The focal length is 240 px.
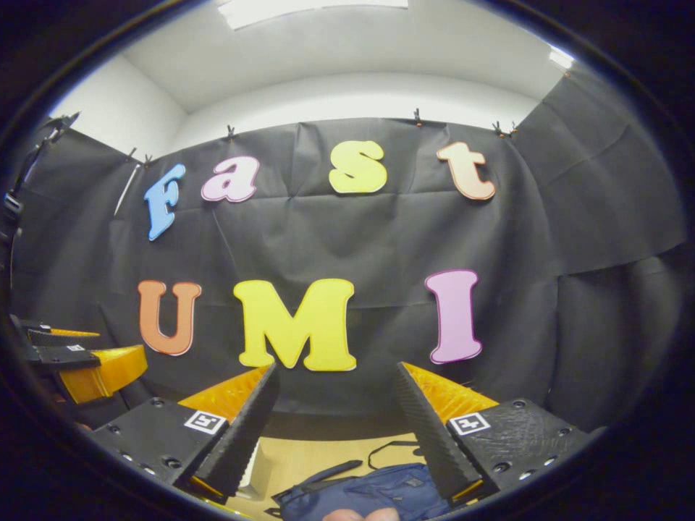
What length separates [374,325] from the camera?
624mm

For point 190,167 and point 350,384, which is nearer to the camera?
point 350,384

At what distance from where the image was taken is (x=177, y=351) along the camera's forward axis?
1.969 feet

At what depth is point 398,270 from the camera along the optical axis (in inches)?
26.17

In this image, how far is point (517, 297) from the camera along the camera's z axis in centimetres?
62.2

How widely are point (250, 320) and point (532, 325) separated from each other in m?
0.910

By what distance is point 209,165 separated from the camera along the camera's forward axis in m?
0.805

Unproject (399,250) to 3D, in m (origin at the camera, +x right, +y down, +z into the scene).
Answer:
(0.153, -0.035, 0.681)

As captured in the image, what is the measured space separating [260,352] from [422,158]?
0.905 m

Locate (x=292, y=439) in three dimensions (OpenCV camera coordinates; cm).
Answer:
(-16.8, 64.7, 54.1)

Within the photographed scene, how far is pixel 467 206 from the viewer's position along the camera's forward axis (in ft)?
2.315

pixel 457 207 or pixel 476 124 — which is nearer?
pixel 457 207

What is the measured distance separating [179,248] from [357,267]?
2.074ft

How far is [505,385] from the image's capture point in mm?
549

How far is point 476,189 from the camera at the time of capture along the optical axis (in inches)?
28.17

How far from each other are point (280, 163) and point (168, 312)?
73.2 centimetres

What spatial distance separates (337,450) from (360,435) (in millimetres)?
121

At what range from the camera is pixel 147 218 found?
74.1 cm

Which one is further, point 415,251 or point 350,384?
point 415,251

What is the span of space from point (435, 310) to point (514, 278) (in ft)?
1.031

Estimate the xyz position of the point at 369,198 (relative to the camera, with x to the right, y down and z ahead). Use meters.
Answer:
(0.070, -0.221, 0.722)

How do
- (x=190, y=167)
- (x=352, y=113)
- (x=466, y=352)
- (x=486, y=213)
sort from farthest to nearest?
(x=352, y=113) → (x=190, y=167) → (x=486, y=213) → (x=466, y=352)

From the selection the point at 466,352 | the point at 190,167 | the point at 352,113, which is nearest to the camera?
the point at 466,352
